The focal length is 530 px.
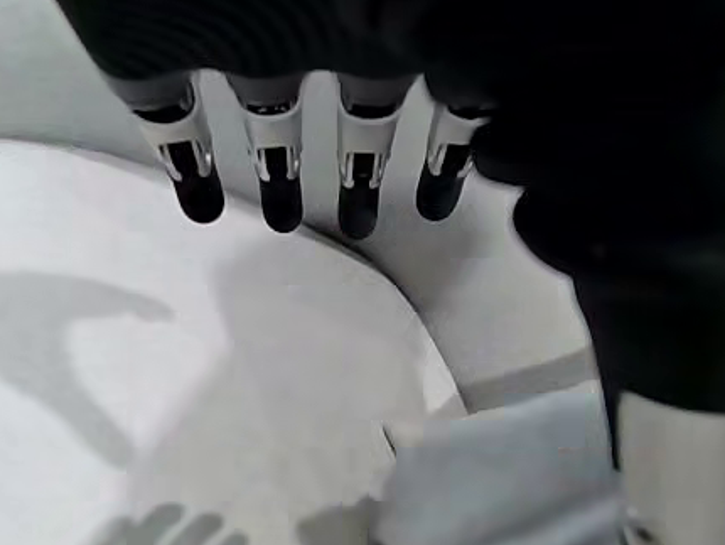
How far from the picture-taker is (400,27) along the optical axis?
0.058 metres

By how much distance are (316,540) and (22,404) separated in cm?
17.3

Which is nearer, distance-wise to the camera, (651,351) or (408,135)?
(651,351)

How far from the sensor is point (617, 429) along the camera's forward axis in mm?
66

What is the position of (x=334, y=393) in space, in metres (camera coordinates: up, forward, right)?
(-0.095, 0.401, -0.022)

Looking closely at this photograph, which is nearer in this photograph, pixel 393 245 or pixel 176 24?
pixel 176 24

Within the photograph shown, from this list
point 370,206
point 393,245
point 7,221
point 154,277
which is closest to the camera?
point 370,206

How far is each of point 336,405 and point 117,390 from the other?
0.540 ft

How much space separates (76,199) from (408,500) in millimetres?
275

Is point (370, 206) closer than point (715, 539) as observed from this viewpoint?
No

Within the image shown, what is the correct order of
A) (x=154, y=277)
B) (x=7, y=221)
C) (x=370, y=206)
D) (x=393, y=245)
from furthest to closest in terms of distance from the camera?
1. (x=393, y=245)
2. (x=154, y=277)
3. (x=7, y=221)
4. (x=370, y=206)

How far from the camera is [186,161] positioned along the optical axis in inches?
5.79

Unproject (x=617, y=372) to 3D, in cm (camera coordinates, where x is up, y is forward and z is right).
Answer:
(-1.2, 6.0, 2.9)

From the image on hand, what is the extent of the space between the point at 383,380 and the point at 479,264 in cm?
18.6

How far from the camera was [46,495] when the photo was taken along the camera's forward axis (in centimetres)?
23.4

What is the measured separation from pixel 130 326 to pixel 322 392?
0.148 m

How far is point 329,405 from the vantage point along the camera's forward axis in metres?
0.387

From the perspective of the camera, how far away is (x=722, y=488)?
6.0 cm

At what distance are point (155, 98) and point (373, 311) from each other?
0.414m

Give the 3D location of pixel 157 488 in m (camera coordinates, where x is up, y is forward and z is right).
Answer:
(-0.113, 0.263, -0.107)

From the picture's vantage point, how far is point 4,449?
9.30 inches

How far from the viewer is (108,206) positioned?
343 millimetres

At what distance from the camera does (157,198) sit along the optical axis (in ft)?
1.230
